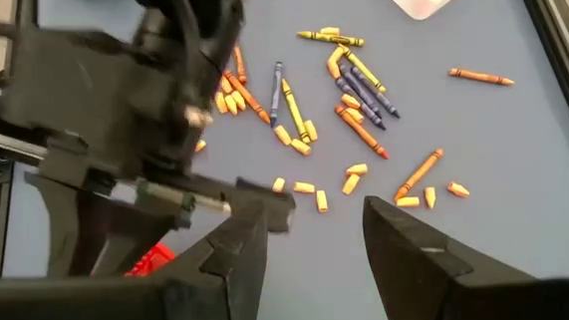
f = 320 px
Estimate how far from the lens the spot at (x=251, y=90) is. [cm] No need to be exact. 42
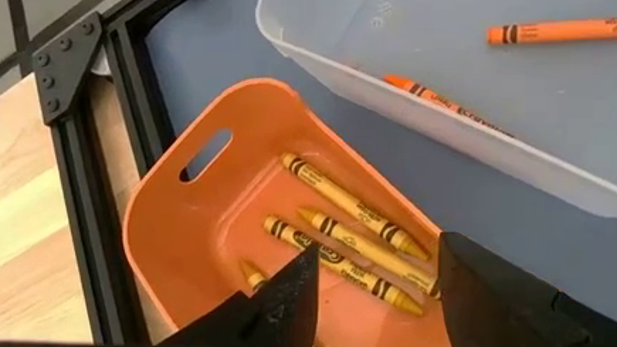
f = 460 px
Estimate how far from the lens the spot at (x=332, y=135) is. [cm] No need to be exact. 21
